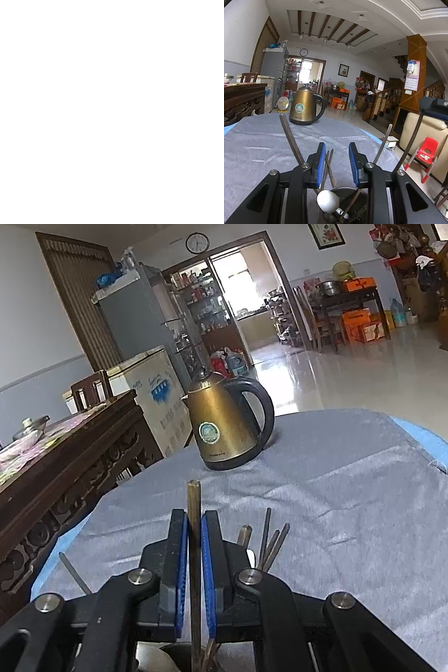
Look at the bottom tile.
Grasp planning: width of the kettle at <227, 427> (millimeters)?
Roughly 191 mm.
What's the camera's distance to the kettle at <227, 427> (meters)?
Depth: 0.660 m.
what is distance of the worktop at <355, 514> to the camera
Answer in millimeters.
I'd estimate 389 mm.
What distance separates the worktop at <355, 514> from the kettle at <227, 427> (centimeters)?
approx 34.6 cm
